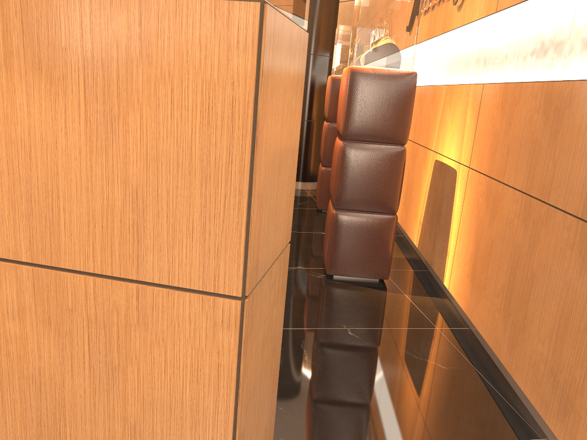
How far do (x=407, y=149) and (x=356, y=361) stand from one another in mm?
2916

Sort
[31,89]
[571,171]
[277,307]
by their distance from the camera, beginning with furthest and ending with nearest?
[571,171]
[277,307]
[31,89]

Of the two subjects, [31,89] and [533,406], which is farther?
[533,406]

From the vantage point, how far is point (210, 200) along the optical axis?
905 millimetres

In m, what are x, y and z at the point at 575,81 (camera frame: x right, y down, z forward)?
(1.14, -0.56, 2.05)

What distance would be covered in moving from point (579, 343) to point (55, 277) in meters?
1.78

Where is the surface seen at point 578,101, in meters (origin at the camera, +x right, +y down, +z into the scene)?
(1.13, -0.47, 2.02)

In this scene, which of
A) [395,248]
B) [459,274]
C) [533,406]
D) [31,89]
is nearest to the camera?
[31,89]

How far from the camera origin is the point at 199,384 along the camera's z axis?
1.00 m

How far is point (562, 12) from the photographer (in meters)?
2.21

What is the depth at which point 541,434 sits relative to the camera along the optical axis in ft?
7.03

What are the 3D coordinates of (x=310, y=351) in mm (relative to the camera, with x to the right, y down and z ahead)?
(91, 688, 2659)

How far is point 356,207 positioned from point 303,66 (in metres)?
2.43

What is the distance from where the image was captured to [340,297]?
134 inches

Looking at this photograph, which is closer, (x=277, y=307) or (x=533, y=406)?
(x=277, y=307)

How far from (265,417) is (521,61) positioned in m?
2.21

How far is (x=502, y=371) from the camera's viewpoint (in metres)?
2.61

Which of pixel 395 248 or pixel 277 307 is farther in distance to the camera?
pixel 395 248

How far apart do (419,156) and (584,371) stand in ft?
9.61

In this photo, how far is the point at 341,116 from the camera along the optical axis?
3435mm

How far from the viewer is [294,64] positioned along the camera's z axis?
1080 millimetres

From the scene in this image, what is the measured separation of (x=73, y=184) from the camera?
0.95 m

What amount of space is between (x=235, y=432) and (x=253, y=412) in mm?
123
